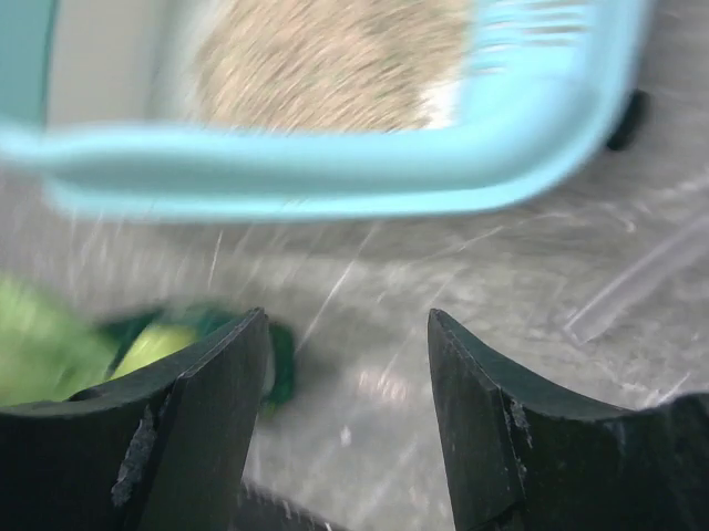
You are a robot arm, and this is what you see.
(1) Estimate depth: point (214, 181). I need it in centimetres. Number only.
Solution: 28.1
(2) What depth would a depth sensor at the camera report for point (225, 427)? I need it in centimetres. Number only.
Solution: 10.1
(3) Give me the depth of point (536, 184). I need it in centimetres. Number only.
Solution: 23.0
(4) What's the camera's distance to point (504, 178)? I need it in centimetres. Number only.
Solution: 23.1
(5) Which of point (76, 335) and point (250, 425) is at the greater distance from the camera?
Solution: point (76, 335)
(6) depth of point (411, 106)
I need it in centimetres. Number only.
Solution: 35.5
